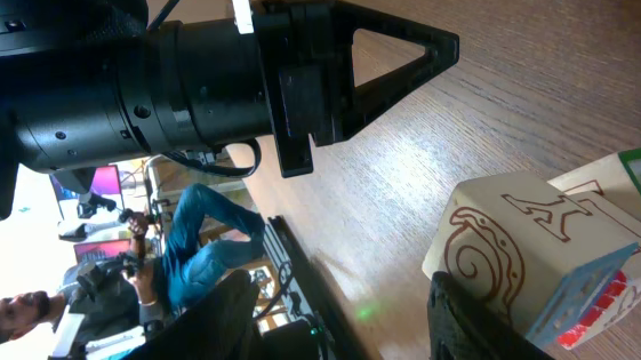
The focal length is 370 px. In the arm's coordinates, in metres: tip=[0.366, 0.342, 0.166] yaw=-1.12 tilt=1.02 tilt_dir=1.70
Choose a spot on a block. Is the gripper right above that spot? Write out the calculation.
Block: at (531, 253)
Going straight down, the gripper lands at: (625, 193)
Gap right in the picture ≈ 0.033 m (as if seen from straight overhead; perspective puts the point's pixel left of the landing spot)
Gap up in the picture ≈ 0.015 m (as if seen from straight overhead; perspective puts the point's pixel below the landing spot)
Picture right, in the arm's axes = (cos(yaw), sin(yaw)) = (cos(-1.12), sin(-1.12)) = (0.436, -0.900)
Picture up, in the arm's axes = (-sin(yaw), cos(yaw)) = (0.900, 0.436)
Move = gap right × picture right + gap up × picture up = 0.033 × (0.436, -0.900) + 0.015 × (0.900, 0.436) = (0.028, -0.023) m
New position = tip + move = (0.366, 0.342) + (0.028, -0.023) = (0.394, 0.319) m
Length of the move = √(0.028² + (-0.023)²) = 0.036 m
Lined up (within 0.02 m)? 0.036 ≥ 0.02, so no
